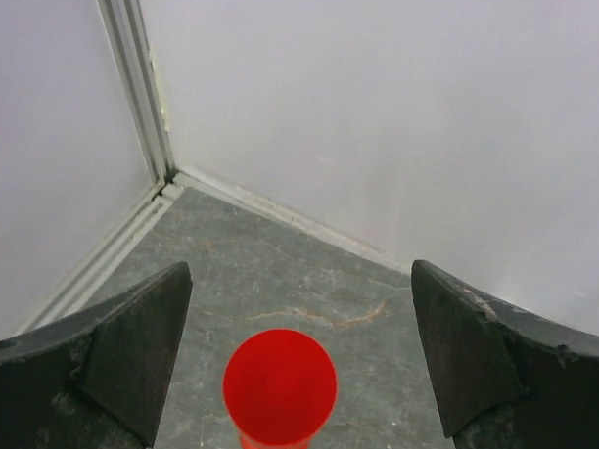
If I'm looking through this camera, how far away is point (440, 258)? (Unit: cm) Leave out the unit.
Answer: 49.6
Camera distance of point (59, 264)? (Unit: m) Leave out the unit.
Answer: 0.511
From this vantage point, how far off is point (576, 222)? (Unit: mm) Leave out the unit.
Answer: 374
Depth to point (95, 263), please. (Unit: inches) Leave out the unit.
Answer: 21.1
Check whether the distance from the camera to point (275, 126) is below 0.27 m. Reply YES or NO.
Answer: NO
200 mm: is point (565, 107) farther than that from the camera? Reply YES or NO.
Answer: YES
